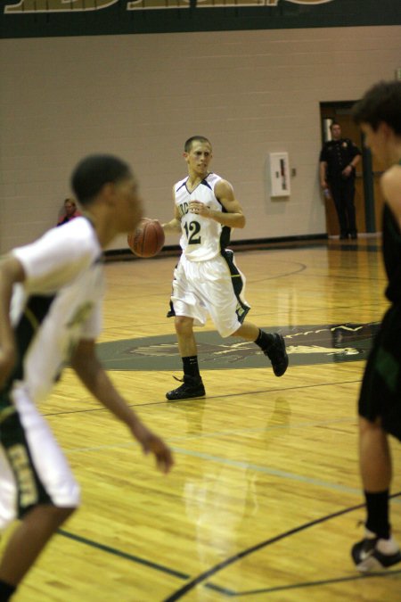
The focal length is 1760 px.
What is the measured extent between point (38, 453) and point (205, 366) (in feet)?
29.4

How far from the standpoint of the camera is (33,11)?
3025 cm

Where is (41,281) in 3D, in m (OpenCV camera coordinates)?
(-0.42, -0.05, 4.65)

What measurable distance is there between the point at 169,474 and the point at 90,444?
1.26m

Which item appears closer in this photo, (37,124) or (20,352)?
(20,352)

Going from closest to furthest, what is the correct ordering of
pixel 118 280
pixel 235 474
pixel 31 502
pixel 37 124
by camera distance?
pixel 31 502, pixel 235 474, pixel 118 280, pixel 37 124

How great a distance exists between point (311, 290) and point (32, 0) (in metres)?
10.9

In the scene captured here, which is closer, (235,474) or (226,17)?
(235,474)

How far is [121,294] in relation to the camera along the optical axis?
2291cm

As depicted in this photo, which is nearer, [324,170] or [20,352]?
[20,352]

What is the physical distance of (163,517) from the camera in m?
7.31

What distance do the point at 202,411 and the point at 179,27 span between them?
21661 millimetres

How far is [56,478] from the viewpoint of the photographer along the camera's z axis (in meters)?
4.65

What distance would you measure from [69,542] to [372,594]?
159cm

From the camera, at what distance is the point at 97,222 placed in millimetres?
5057

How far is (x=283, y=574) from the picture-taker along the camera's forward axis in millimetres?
6033

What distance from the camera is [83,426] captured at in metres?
10.5

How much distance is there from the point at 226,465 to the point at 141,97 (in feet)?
77.4

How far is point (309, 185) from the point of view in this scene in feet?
113

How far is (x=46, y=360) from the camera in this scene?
4.90 m

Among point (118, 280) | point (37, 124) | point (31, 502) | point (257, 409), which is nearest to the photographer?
point (31, 502)

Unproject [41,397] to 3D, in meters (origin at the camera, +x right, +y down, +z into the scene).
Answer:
(-0.45, 0.27, 4.99)

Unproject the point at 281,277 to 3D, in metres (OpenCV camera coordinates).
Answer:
(1.12, -0.32, 24.49)
